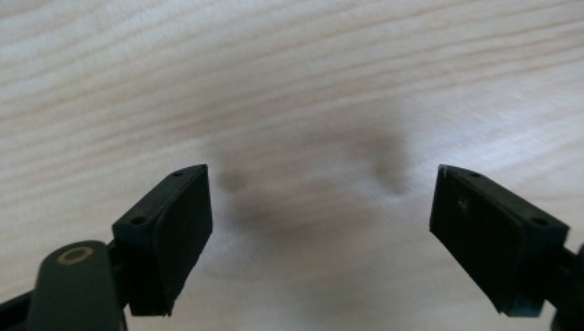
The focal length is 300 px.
From the lens, the point at (506, 54) is about 104 mm away.
The depth at the point at (430, 240) is 124 mm.
From the look of it, the point at (254, 269) is 126 mm from the camera.
The image puts the point at (190, 157) at a depth of 112 mm.
The depth at the point at (468, 115) is 110 mm.
In this image, the depth of the point at (210, 44) is roughly 101 mm.
In this image, the depth of the point at (310, 148) is roughly 112 mm.
